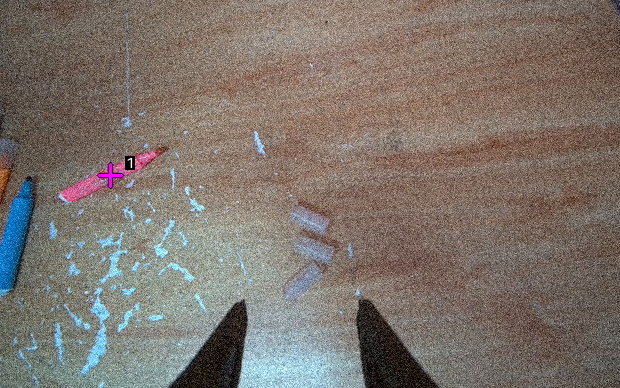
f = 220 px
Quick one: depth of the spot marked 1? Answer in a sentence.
From the viewpoint of this photo, the spot marked 1 is 9.5 inches away.
